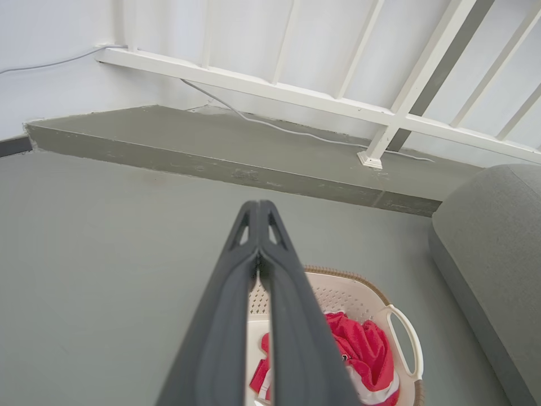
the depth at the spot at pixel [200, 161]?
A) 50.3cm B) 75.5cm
B) 75.5cm

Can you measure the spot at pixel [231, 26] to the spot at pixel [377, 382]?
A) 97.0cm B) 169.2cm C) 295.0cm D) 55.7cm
A) 97.0cm

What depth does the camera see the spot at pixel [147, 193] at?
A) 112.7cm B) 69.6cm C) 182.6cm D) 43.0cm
B) 69.6cm

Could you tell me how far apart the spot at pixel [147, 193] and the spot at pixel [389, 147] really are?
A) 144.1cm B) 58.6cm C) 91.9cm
C) 91.9cm

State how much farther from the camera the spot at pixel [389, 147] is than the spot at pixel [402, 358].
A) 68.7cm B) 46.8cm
A) 68.7cm

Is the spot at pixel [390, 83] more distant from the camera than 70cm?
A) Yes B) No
A) Yes

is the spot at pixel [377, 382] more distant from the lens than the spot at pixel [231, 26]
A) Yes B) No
B) No

